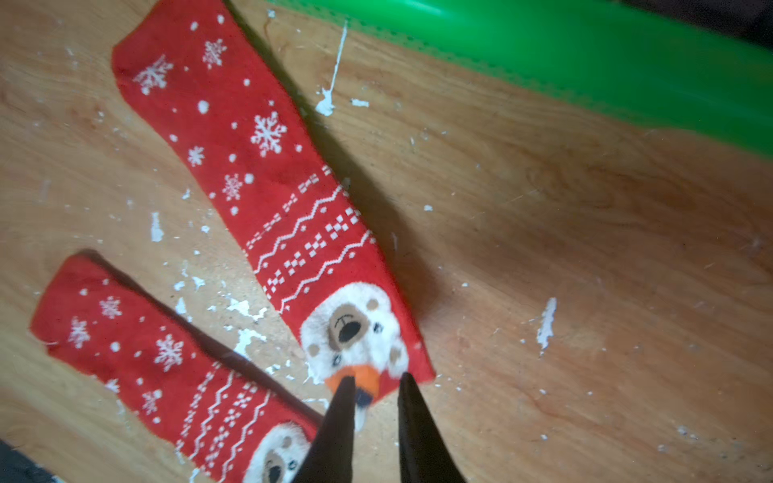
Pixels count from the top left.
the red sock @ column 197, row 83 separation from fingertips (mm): 190
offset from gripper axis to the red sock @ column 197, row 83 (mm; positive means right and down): (-112, -92)
